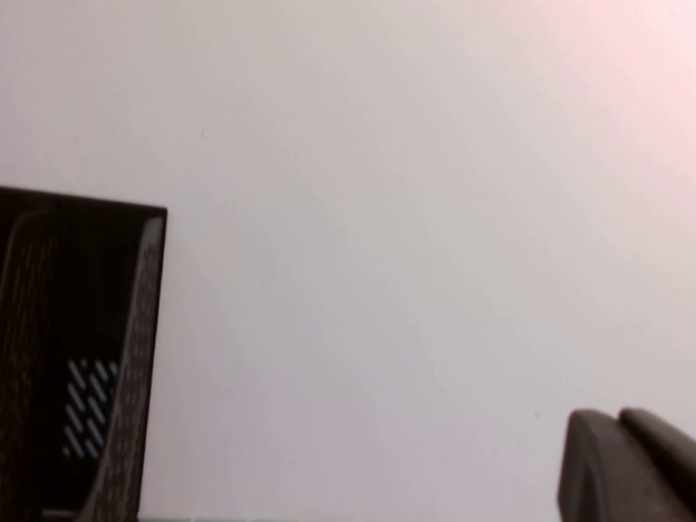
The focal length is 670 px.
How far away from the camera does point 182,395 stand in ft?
1.806

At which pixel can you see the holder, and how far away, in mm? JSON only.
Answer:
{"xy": [79, 328], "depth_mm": 521}

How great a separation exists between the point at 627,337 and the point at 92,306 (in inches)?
17.23

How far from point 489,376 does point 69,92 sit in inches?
15.94

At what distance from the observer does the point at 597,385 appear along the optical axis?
0.577 metres

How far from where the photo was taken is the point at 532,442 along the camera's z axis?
0.578 meters

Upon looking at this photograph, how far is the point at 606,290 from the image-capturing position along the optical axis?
0.570 m

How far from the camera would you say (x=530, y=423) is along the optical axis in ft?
1.891

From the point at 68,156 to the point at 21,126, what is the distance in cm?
4.0

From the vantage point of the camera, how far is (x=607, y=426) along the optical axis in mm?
104

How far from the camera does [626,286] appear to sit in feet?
1.872

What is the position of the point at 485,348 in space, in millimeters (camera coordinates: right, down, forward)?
(115, 74, 567)

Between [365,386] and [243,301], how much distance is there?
0.406ft

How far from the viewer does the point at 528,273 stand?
563 mm

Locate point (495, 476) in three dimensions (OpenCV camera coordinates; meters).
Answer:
(0.126, 0.185, 0.579)
